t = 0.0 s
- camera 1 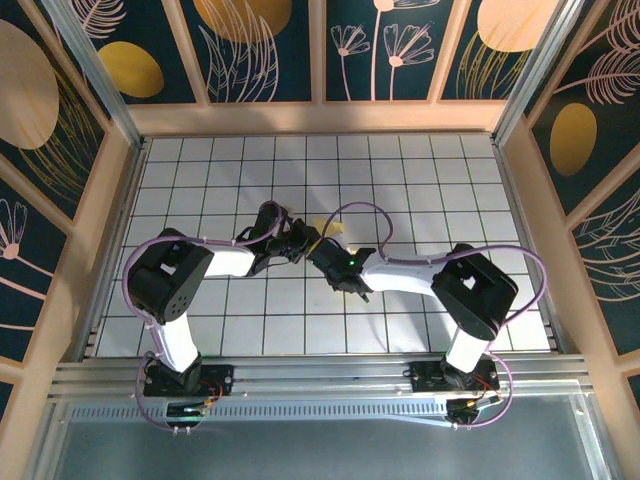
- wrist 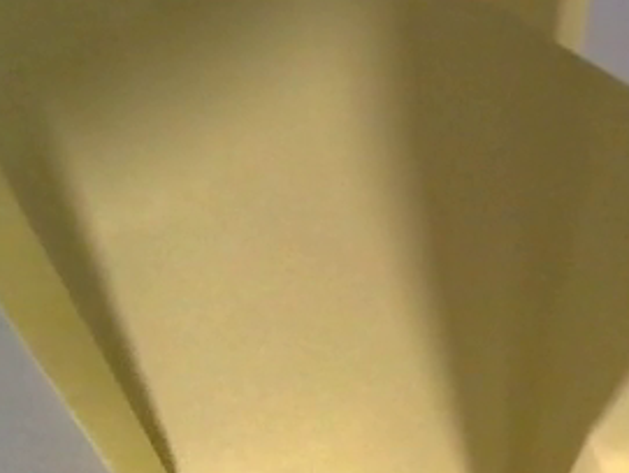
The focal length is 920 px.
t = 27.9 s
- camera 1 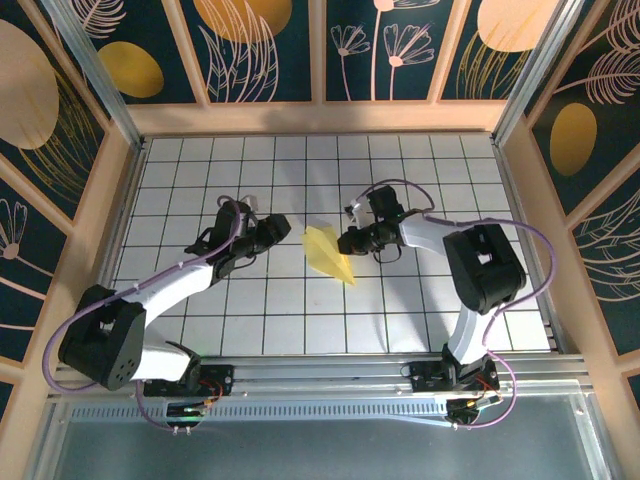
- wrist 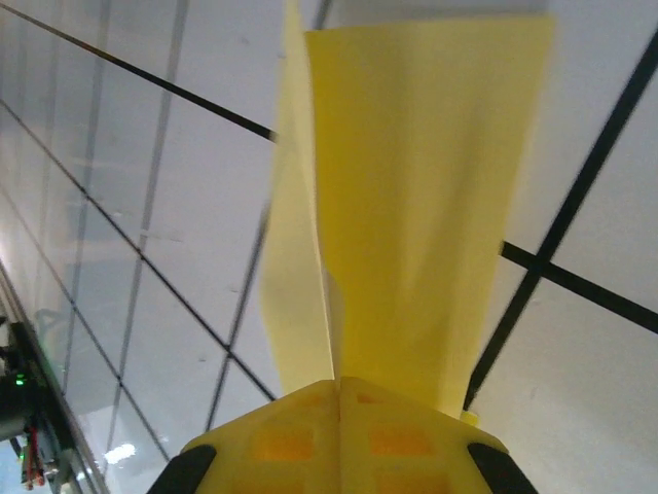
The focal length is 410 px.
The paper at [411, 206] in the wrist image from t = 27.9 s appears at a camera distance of 0.121 meters.
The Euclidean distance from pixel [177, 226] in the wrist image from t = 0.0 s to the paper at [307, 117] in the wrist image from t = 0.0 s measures 0.017 meters.
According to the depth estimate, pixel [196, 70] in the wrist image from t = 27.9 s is 0.195 meters from the camera.
